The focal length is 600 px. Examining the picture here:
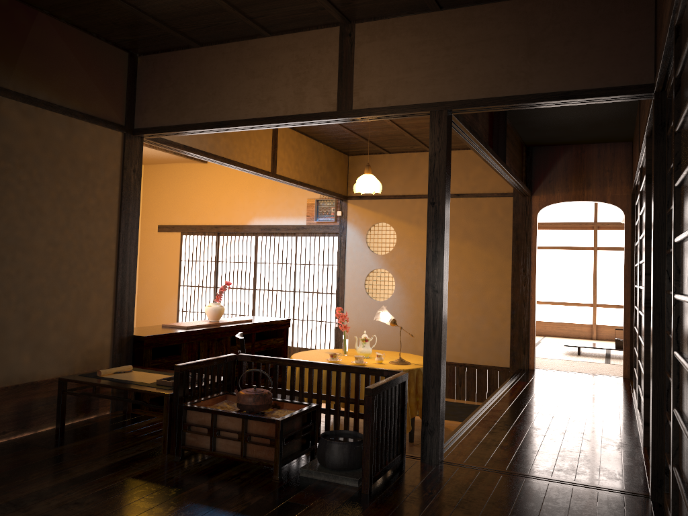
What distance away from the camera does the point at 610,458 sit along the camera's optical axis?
11.6 ft

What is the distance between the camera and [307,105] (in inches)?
150

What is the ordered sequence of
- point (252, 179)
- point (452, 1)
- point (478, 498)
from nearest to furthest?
point (478, 498) → point (452, 1) → point (252, 179)

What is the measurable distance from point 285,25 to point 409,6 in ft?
2.70

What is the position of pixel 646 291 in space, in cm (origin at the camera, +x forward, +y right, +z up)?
(386, 196, -33)

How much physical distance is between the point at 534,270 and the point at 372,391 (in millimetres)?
4547

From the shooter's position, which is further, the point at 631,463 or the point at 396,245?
the point at 396,245

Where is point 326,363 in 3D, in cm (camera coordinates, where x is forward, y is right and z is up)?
(358, -11, -74)

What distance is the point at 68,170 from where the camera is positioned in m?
3.88

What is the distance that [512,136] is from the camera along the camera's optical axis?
6.21 metres

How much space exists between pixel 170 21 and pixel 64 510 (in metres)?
2.84

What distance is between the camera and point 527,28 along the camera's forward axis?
10.7ft

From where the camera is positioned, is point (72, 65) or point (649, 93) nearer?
point (649, 93)

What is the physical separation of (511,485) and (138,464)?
1.94 m

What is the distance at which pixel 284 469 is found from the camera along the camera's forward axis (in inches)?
124

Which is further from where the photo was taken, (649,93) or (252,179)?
(252,179)

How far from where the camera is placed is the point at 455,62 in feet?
11.2

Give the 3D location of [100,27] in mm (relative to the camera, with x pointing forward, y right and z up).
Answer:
(3922, -1604, 1406)

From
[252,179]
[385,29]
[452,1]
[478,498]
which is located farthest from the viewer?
[252,179]

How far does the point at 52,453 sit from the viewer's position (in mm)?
3274

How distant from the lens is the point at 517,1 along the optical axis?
10.8 feet

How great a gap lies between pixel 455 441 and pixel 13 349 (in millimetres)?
2779

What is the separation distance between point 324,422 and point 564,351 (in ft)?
14.5
